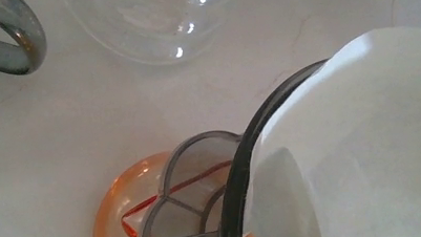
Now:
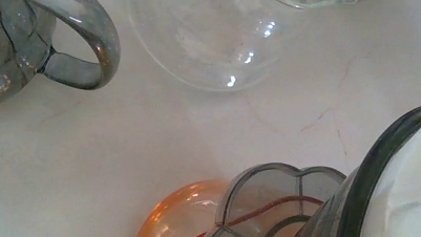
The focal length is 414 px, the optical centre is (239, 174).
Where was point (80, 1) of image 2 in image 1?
out of view
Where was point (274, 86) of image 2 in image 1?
[224, 53]
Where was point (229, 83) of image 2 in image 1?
[176, 54]
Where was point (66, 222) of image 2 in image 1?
[22, 206]
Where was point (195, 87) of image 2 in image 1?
[142, 61]
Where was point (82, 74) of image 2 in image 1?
[15, 60]
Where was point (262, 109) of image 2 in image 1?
[214, 77]
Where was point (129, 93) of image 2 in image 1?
[74, 74]
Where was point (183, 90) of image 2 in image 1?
[129, 66]
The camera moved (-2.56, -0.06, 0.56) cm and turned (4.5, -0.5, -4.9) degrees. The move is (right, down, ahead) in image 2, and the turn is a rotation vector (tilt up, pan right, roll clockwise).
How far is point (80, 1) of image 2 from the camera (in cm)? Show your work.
Match in image 1: out of view, so can't triangulate
Depth: about 14.5 cm
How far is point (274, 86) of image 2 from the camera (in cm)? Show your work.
Match in image 1: (224, 53)
Lens distortion: small
Without the rotation = (224, 53) rotated by (-4.5, 0.5, 4.9) degrees = (237, 87)
Shift in x = 237 - 274 = -37 px
Pixels from centre = 237 - 239 = -2 px
Depth = (focal length * move right - pixels from centre * move ahead) / shift = (414 * (-2.56) - (-2) * 0.56) / (-37) = (-1059.84 - (-1.12)) / (-37) = -1058.72 / (-37) = 28.6 cm
